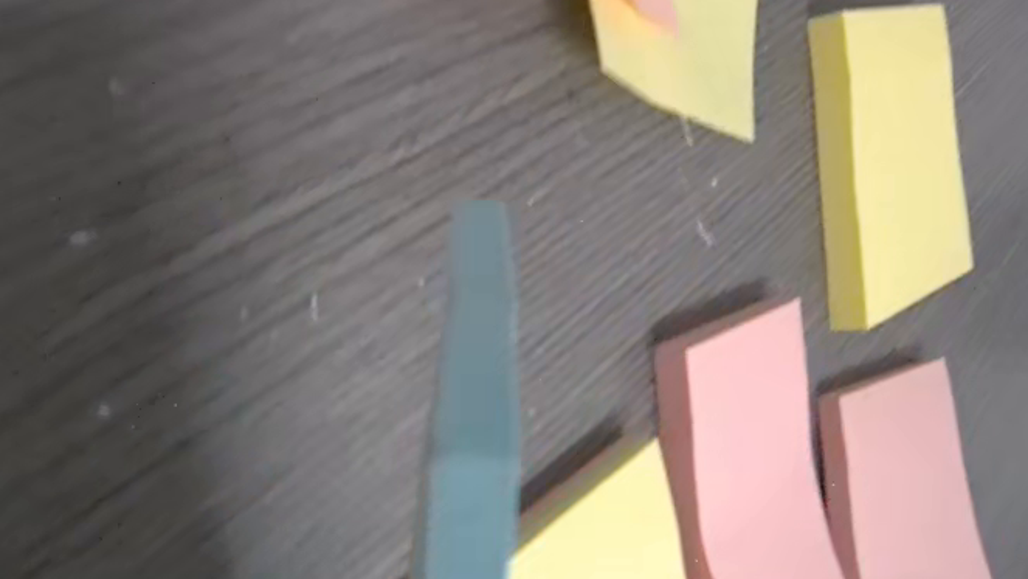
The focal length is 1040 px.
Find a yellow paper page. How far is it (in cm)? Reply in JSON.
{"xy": [898, 241], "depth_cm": 28.5}
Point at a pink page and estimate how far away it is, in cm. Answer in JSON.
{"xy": [909, 539], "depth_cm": 28.1}
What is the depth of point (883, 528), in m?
0.27
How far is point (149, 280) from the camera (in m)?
0.13
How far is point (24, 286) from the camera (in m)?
0.12
